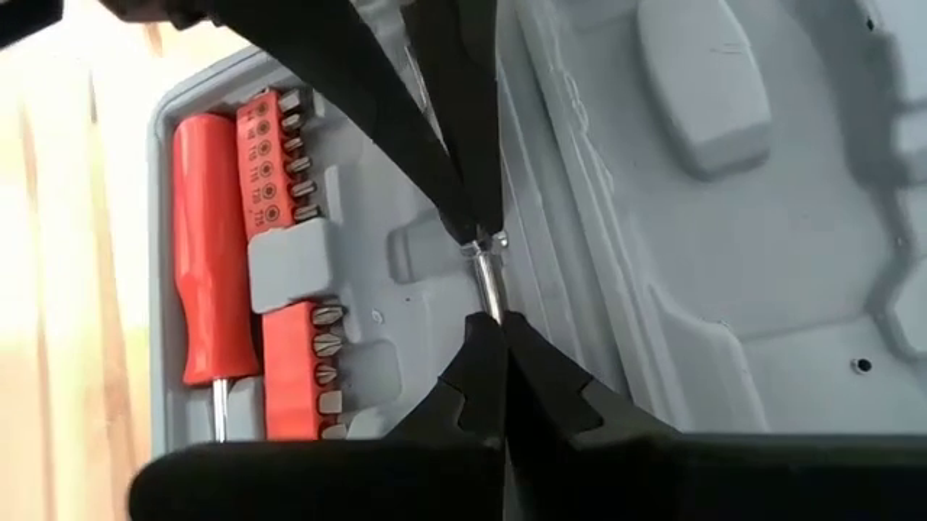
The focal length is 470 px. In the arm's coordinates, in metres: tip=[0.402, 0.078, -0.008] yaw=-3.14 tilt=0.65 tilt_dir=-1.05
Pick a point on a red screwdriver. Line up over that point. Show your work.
Red screwdriver: pixel (203, 248)
Going straight down, the gripper lands at: (512, 341)
Offset right in the image ≈ -0.091 m
Offset up in the image ≈ 0.028 m
Image right, in the arm's axes = (cos(yaw), sin(yaw)) = (cos(-3.14), sin(-3.14)) = (-1.000, -0.002)
Image up, in the arm's axes = (-sin(yaw), cos(yaw)) = (0.002, -1.000)
Move = offset right × image right + offset up × image up = -0.091 × (-1.000, -0.002) + 0.028 × (0.002, -1.000) = (0.091, -0.028) m
New position = tip + move = (0.402, 0.078) + (0.091, -0.028) = (0.493, 0.050) m
Length of the move = √(0.091² + (-0.028)²) = 0.095 m
Lined up before moving (within 0.02 m)? 0.095 ≥ 0.02, so no
